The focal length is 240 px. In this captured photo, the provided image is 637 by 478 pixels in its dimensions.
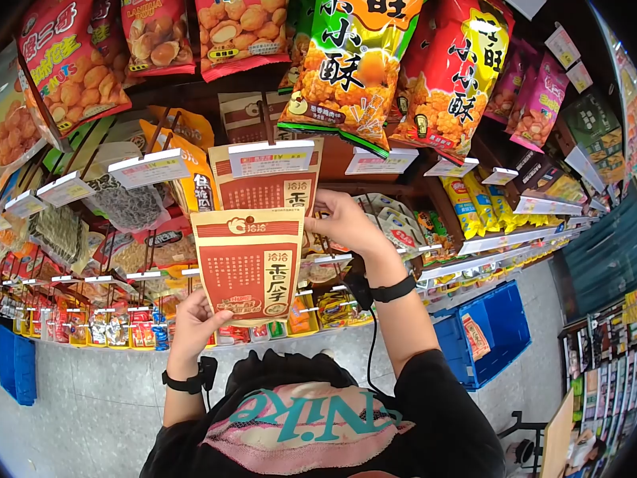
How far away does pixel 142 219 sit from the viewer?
14.49 inches

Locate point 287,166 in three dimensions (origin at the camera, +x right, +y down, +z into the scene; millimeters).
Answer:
(-31, -75, 240)

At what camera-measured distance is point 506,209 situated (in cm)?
48.4

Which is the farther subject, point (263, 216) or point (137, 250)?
point (137, 250)

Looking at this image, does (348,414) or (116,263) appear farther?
(116,263)

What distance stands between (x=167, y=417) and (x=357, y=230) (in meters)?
0.46

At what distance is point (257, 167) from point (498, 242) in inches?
28.01

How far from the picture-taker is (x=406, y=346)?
13.92 inches

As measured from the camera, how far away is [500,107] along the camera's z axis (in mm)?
272

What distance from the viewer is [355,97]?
15.7 centimetres

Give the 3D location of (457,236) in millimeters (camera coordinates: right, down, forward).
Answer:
(354, -8, 551)

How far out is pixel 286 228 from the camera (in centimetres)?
28.3

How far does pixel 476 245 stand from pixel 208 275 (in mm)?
623

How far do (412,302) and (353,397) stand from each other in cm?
17.1

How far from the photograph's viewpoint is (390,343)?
0.37m

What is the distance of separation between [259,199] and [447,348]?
106.5cm

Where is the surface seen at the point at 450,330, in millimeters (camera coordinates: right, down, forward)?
(606, 407, 938)

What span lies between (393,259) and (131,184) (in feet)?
1.16

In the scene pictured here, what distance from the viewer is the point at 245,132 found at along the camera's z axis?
1.136 feet

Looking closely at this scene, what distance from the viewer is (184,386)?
31.5 cm
